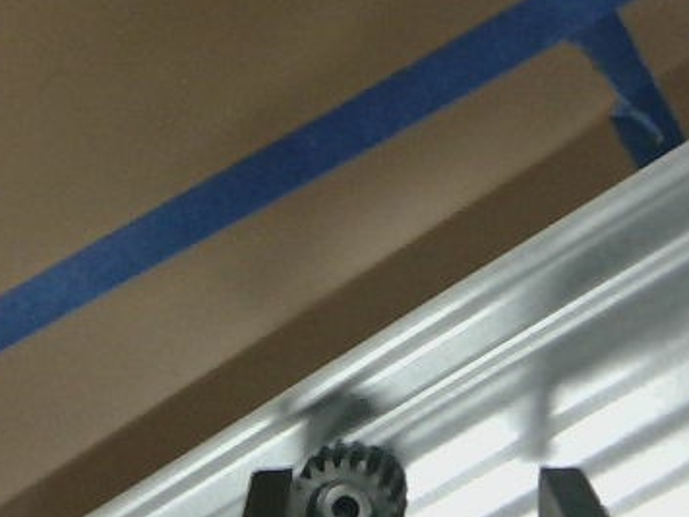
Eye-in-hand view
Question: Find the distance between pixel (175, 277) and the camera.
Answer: around 0.178 meters

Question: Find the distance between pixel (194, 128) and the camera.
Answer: around 0.172 meters

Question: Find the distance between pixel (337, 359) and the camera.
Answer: around 0.174 meters

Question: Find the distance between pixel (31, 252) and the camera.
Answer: around 0.181 meters

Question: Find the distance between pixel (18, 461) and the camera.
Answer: around 0.191 meters

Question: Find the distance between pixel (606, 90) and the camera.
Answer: around 0.160 meters

